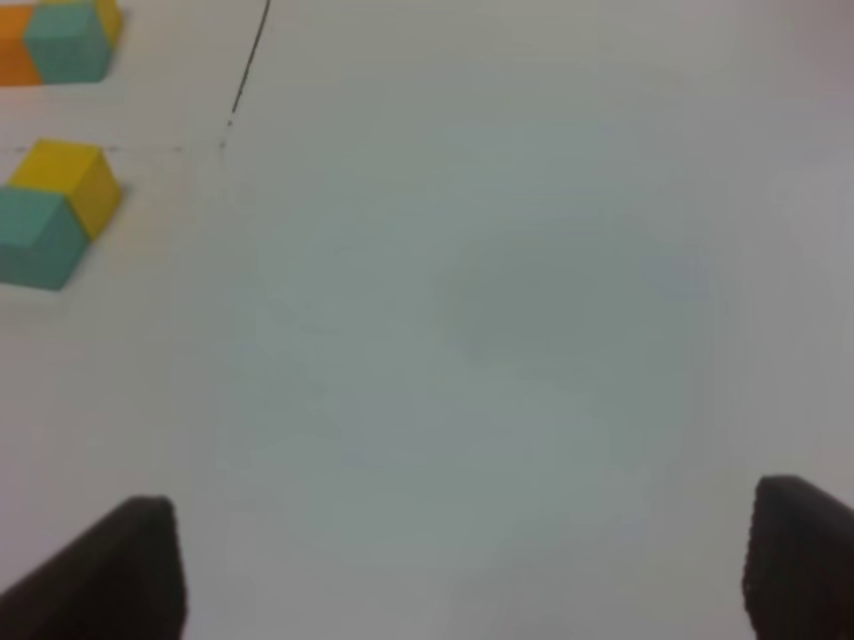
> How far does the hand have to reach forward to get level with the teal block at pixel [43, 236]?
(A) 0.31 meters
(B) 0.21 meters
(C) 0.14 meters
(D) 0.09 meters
(A)
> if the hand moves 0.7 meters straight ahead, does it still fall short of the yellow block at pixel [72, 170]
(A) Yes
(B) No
(B)
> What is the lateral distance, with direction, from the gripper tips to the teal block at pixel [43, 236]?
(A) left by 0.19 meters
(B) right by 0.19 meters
(A)
